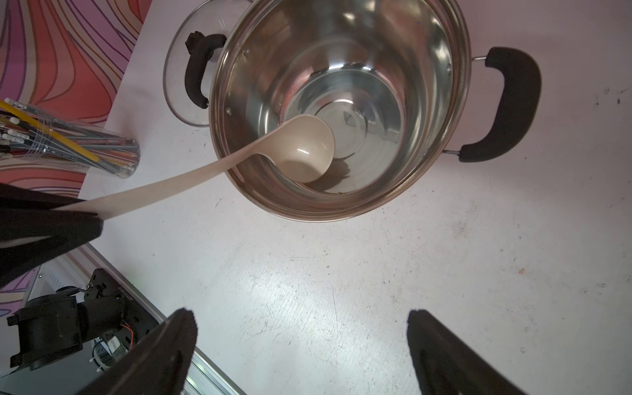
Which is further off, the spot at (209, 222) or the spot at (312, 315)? spot at (209, 222)
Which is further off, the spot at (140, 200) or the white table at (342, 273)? white table at (342, 273)
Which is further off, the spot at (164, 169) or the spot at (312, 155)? spot at (164, 169)
